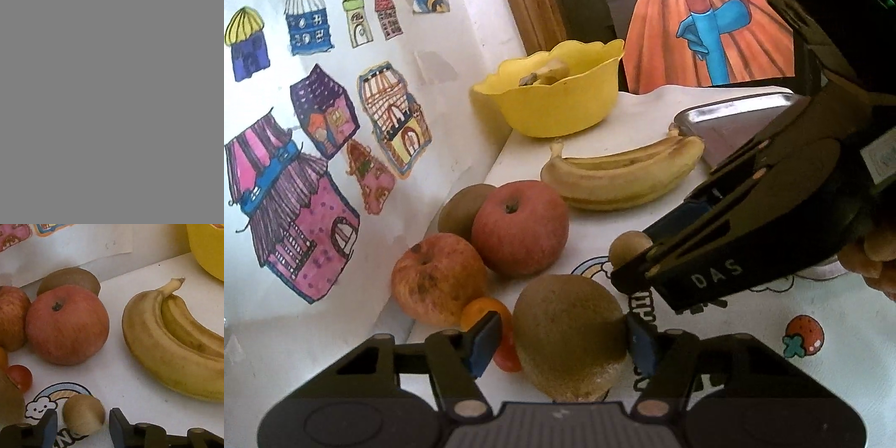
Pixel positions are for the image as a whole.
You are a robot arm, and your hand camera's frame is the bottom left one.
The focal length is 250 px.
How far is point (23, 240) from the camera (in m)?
0.24
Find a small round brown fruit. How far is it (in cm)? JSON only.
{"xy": [83, 413], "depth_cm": 14.2}
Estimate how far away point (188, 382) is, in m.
0.16
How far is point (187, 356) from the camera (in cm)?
16.2
